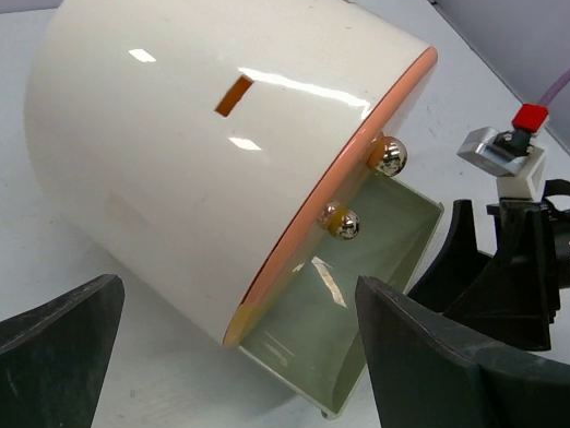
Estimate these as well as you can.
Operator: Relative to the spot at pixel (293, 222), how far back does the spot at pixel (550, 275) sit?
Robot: 4.2 inches
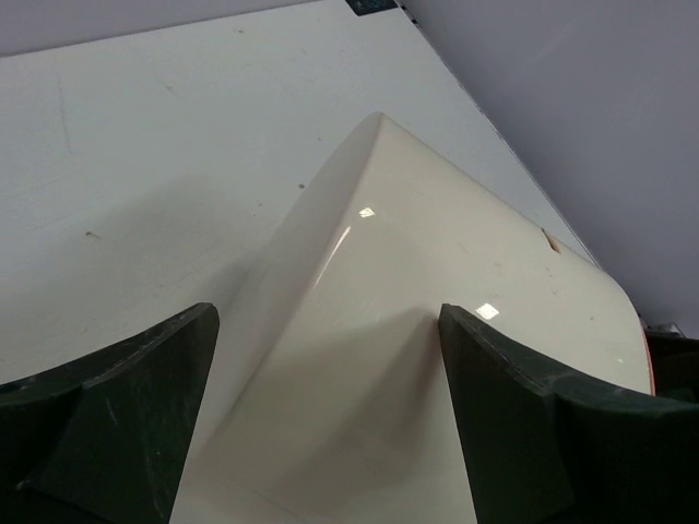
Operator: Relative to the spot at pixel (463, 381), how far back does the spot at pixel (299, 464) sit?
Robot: 0.8 inches
